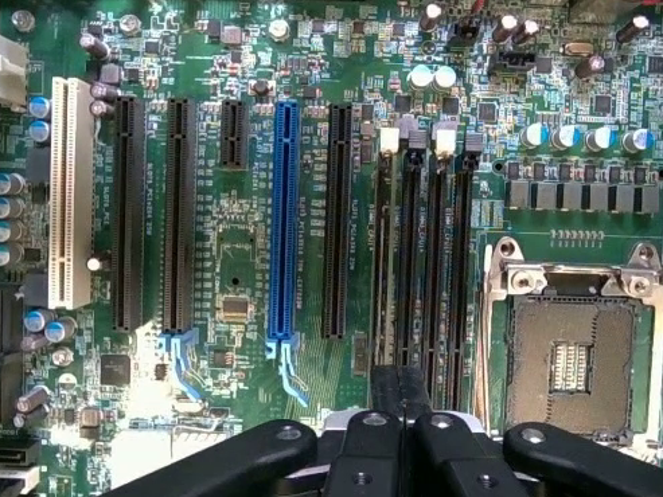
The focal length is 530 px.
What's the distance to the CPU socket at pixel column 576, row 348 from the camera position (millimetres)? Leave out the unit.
208
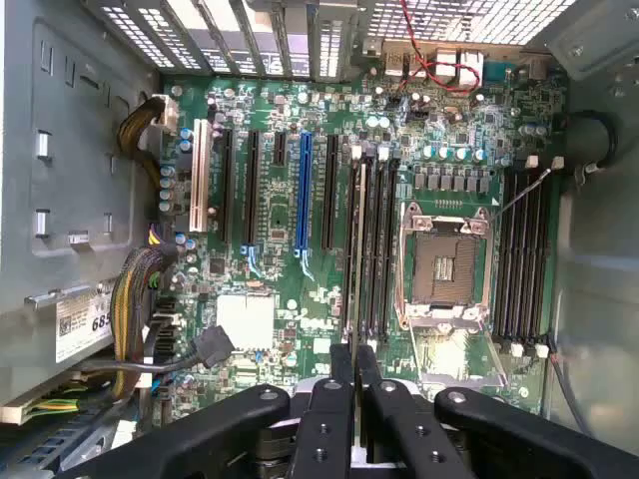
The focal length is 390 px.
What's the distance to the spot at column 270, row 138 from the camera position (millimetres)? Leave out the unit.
309
